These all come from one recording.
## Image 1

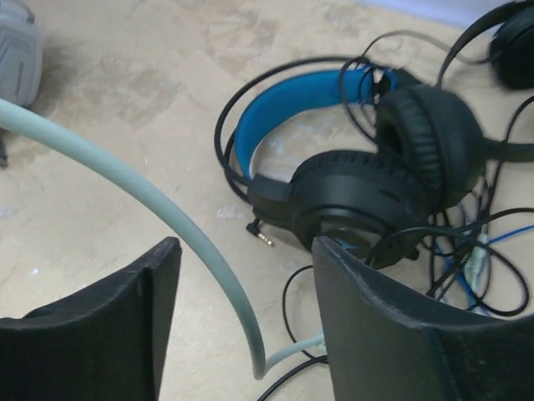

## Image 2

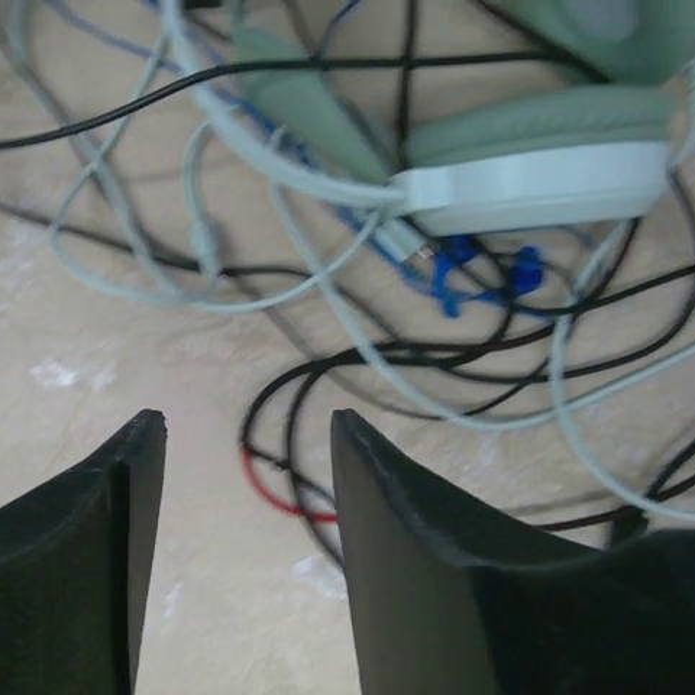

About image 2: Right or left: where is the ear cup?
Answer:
Right.
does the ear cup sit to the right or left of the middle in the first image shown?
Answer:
Right.
